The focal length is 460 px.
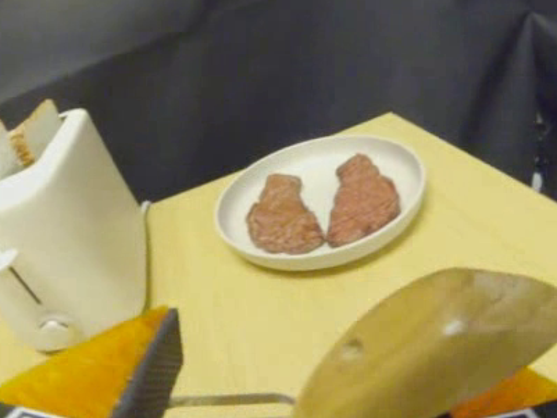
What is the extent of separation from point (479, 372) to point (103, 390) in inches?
3.27

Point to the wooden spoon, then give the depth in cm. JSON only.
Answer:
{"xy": [393, 382], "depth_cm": 8.0}

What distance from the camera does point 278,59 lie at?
0.612m

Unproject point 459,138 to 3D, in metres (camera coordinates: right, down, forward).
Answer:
(0.326, -0.136, 0.751)

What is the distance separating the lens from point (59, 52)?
1.736ft

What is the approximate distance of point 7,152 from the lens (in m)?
0.365

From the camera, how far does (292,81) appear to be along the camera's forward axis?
632 millimetres

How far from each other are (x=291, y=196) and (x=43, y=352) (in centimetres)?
29.0

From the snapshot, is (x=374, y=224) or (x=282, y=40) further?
(x=282, y=40)

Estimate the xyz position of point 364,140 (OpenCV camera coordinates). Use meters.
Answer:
(0.094, -0.082, 0.473)

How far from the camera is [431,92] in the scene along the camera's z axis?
69.5cm

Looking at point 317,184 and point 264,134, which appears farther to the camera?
point 264,134

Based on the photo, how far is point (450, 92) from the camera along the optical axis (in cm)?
70.5

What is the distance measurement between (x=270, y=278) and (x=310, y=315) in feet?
0.202

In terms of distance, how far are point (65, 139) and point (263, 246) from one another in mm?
196

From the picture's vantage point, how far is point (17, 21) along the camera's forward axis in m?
0.494

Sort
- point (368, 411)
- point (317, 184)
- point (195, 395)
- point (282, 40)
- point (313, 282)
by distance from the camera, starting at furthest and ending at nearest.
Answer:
point (282, 40) → point (317, 184) → point (313, 282) → point (195, 395) → point (368, 411)

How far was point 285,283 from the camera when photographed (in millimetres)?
352
